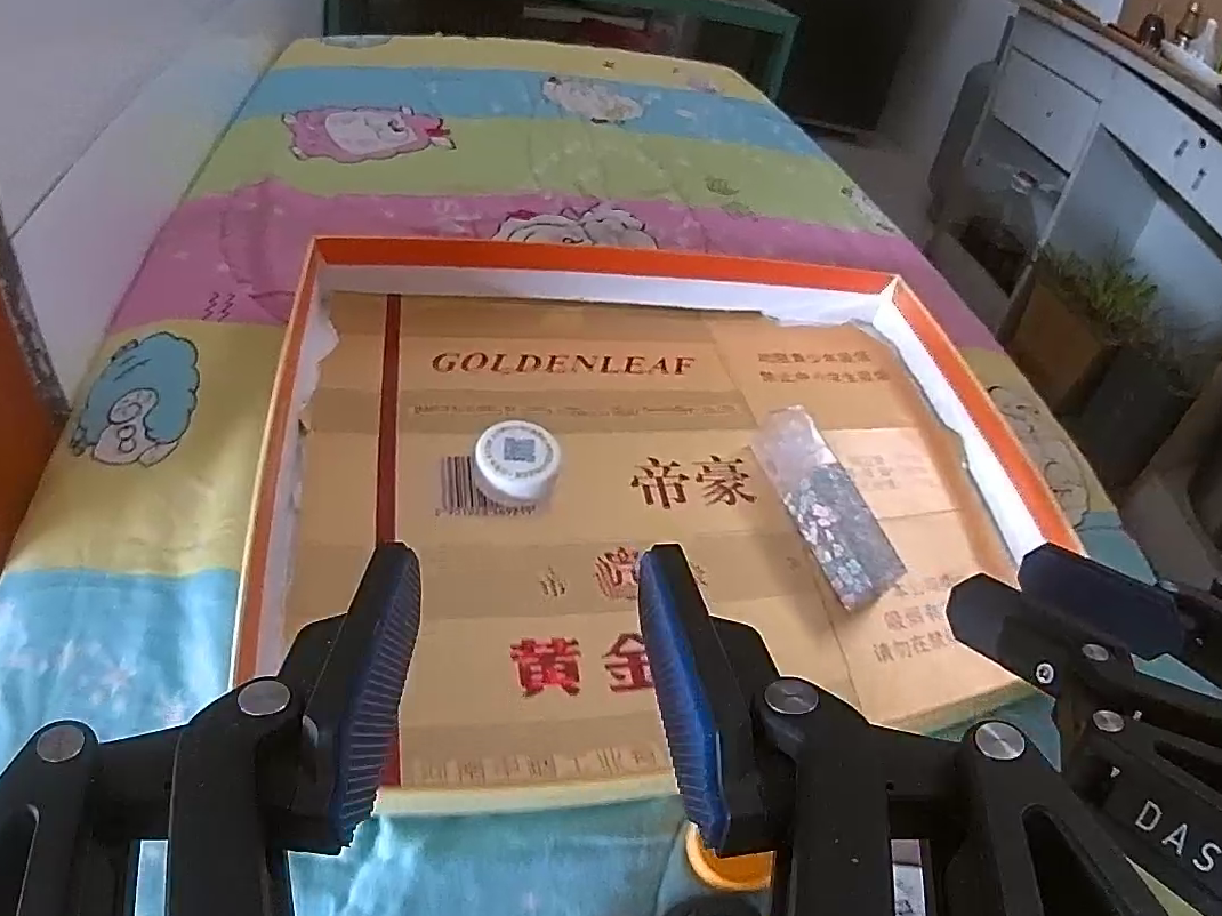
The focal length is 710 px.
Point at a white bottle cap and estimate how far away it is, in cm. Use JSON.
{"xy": [519, 455], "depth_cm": 23.7}
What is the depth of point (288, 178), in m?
0.397
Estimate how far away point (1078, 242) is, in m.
1.156
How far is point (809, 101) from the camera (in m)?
2.114
